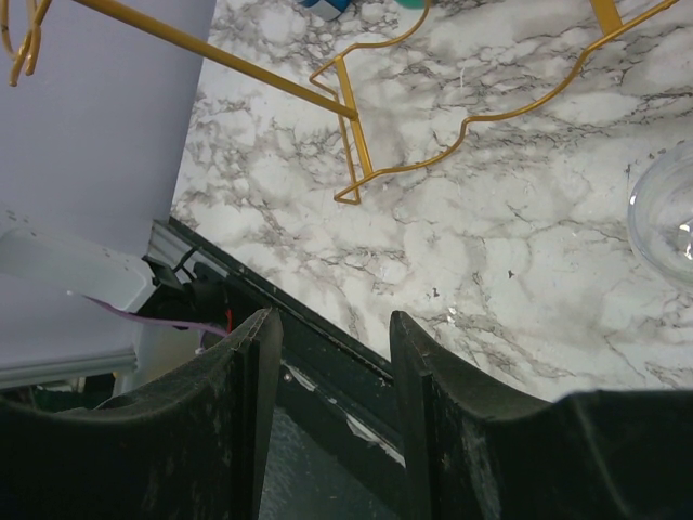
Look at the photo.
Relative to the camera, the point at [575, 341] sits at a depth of 34.5 cm.
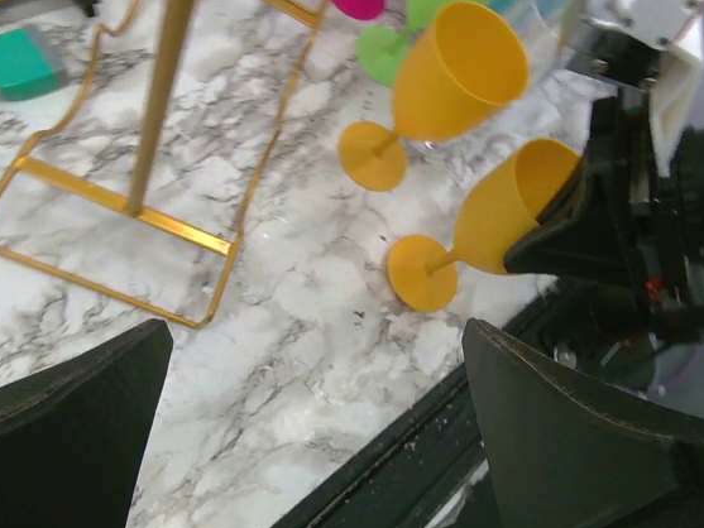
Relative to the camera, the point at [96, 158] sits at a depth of 37.7 cm.
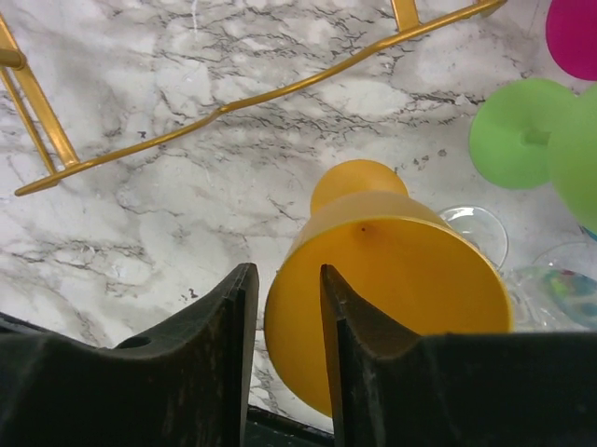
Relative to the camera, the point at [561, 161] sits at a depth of 15.1 cm.
